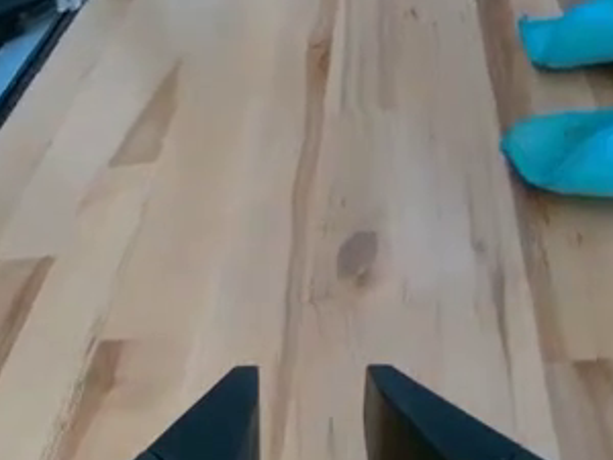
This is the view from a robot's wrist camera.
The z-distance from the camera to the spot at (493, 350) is 238 millimeters.
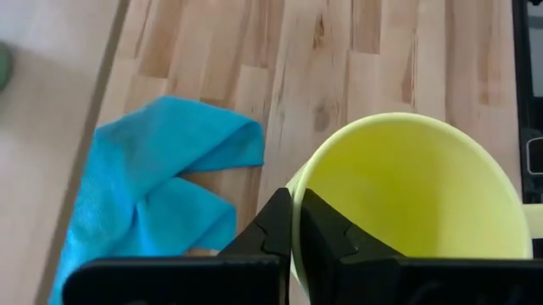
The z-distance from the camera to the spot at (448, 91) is 352 millimeters.
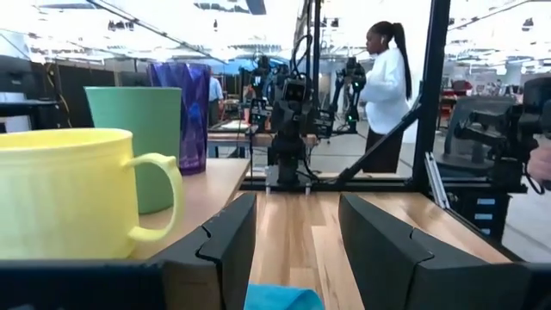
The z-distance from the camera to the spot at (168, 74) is 371 millimeters.
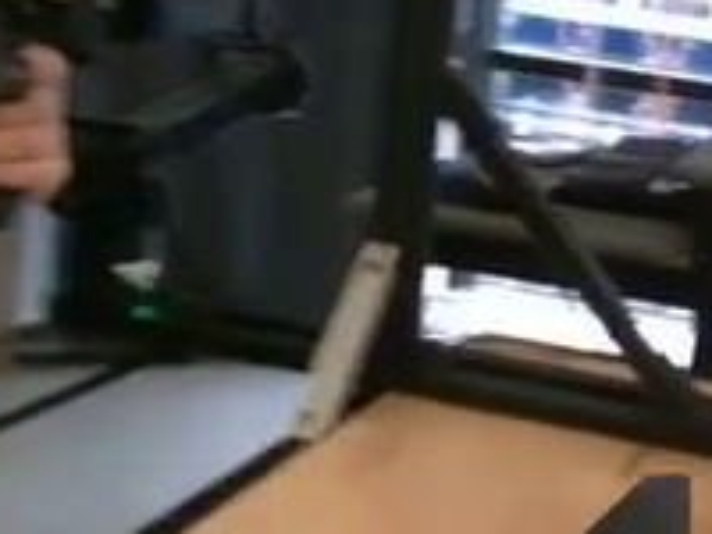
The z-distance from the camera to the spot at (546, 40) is 3665 millimeters.
